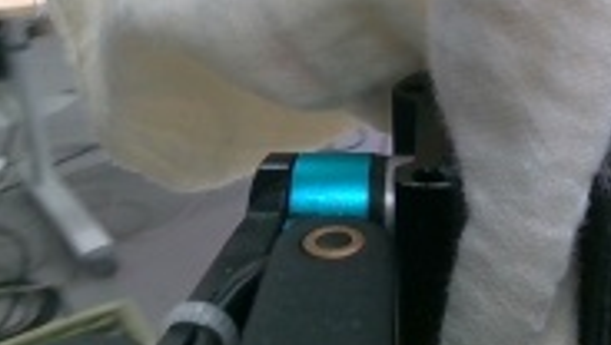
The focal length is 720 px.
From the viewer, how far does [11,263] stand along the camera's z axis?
177.5 centimetres

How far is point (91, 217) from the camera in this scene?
1797 mm

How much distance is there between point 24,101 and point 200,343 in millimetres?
1862

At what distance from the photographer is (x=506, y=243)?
0.248 feet

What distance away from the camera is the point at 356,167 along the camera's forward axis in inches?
3.45

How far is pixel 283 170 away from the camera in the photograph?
89mm

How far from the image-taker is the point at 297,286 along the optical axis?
2.69 inches

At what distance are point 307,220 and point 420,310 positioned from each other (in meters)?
0.018

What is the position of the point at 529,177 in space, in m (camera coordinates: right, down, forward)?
(0.023, 0.001, 0.073)

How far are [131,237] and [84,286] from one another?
19.6cm

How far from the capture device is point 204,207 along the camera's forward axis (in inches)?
76.85

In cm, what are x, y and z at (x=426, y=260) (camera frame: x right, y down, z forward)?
(1.4, 1.0, 8.3)

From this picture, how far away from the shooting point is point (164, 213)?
6.346ft

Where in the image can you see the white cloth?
(523,31)
